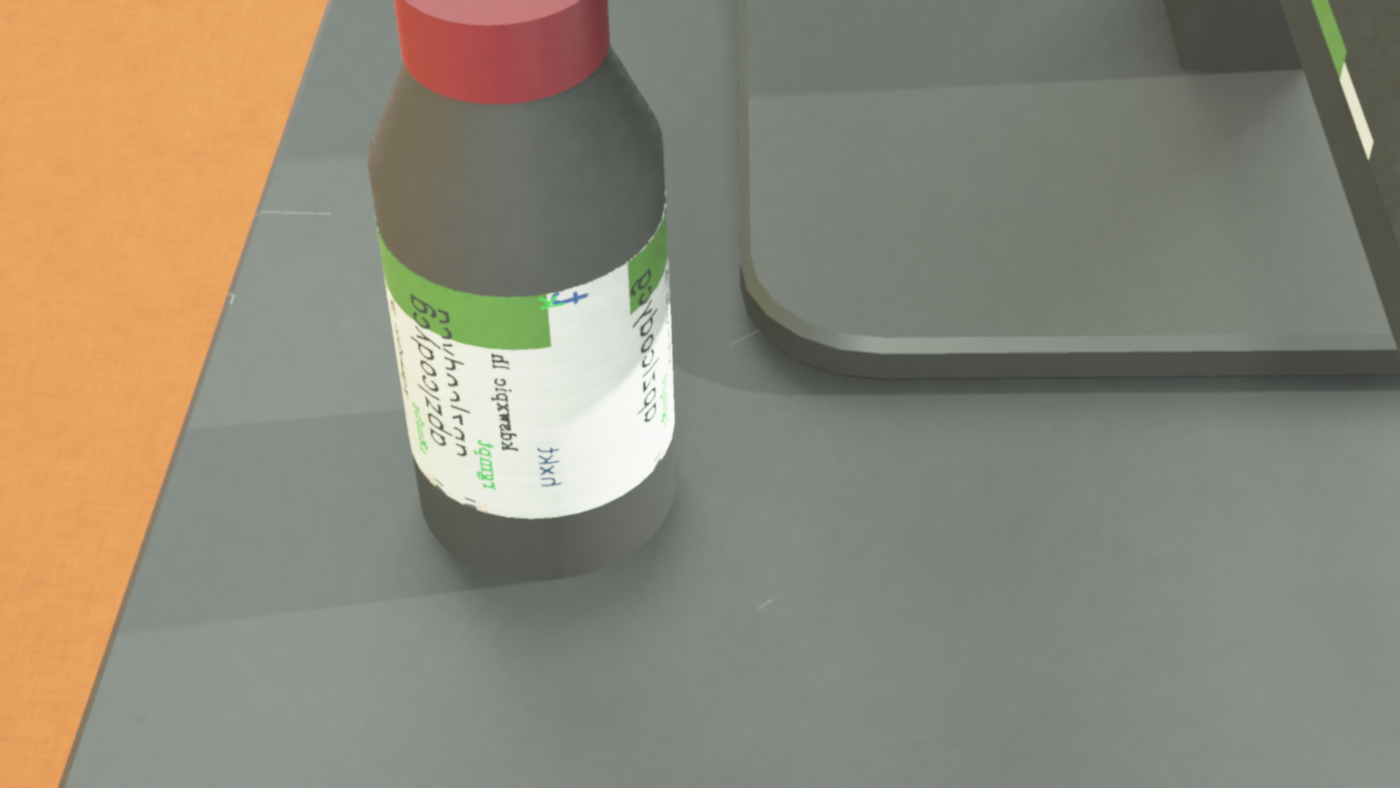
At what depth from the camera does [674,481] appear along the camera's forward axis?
0.37 meters

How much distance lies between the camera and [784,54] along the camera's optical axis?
44.7 cm

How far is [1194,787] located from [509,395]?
0.12 metres

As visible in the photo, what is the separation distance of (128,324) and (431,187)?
1.26 m

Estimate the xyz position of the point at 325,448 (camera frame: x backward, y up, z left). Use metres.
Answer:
(-0.380, -0.010, 0.066)

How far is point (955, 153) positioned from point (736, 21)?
7.5 cm

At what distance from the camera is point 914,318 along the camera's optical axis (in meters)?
0.39

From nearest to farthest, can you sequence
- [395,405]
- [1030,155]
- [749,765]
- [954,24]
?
[749,765]
[395,405]
[1030,155]
[954,24]

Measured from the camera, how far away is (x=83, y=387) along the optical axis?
147.1 centimetres

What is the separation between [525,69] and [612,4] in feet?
0.62

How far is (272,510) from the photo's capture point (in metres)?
0.37

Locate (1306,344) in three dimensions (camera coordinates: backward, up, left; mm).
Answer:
(-382, 9, -107)

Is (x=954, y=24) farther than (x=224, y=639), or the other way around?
(x=954, y=24)

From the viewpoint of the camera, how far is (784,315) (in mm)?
389

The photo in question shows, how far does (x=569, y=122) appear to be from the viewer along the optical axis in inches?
11.96

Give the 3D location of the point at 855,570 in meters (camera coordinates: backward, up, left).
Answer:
(-0.357, -0.029, -0.026)

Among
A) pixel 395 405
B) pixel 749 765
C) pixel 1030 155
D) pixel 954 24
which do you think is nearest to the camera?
pixel 749 765

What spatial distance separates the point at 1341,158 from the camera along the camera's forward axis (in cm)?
29.1

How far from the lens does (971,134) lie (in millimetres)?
426

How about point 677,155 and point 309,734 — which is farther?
point 677,155

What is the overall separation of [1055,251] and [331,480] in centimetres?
13.8

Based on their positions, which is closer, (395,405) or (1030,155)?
(395,405)

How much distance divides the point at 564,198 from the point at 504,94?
0.058 ft
